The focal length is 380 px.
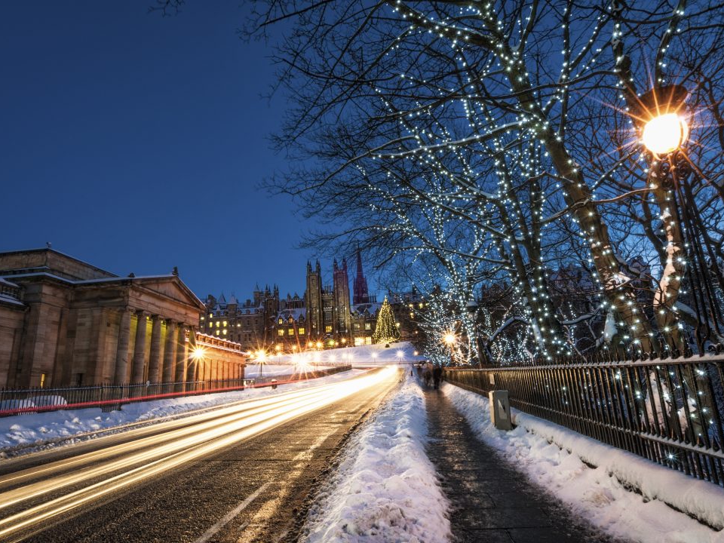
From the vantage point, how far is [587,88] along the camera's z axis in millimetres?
5744

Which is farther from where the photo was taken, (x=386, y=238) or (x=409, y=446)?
(x=386, y=238)

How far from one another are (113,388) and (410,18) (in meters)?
26.0

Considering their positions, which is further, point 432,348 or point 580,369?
point 432,348

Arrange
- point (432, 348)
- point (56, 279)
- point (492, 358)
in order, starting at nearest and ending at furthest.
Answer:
point (56, 279) < point (492, 358) < point (432, 348)

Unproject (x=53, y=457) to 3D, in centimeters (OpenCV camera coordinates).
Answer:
(-750, 452, 911)

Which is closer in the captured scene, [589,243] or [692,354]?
[692,354]

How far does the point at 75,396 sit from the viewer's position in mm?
20889

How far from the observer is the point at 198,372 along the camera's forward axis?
4312 cm

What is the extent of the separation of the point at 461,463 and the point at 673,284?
14.9 ft

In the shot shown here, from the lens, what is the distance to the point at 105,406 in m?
20.7

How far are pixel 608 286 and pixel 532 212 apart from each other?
645 cm

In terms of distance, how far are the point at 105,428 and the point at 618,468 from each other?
16660 mm

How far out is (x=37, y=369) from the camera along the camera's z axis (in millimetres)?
26309

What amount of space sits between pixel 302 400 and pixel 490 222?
672 inches

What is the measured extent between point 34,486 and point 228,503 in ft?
13.0

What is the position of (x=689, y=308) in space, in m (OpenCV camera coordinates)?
(6.45, 0.74, 7.53)

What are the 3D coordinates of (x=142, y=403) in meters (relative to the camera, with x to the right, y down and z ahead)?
(-13.68, 8.27, 23.49)

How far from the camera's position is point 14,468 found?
26.2ft

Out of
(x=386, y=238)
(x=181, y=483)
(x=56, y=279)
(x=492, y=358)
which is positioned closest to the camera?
(x=181, y=483)

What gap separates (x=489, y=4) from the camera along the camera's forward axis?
7170 mm

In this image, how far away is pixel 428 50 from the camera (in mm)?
7705

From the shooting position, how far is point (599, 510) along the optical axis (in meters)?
4.31
